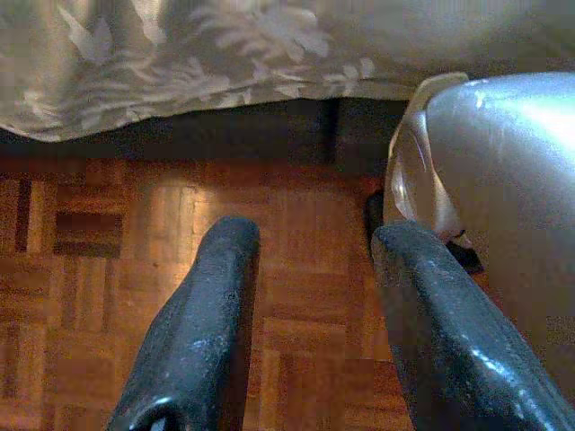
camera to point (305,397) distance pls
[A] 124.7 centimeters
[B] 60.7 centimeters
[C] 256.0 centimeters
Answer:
[B]
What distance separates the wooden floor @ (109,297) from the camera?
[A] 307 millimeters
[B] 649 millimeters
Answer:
[B]
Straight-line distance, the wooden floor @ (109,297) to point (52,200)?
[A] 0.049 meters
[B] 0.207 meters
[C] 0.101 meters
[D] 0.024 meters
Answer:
[B]
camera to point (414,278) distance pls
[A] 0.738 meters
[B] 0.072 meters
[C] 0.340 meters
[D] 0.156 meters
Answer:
[B]
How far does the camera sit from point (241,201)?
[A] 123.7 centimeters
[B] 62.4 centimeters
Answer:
[B]
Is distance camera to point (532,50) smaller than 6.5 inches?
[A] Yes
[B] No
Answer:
[B]
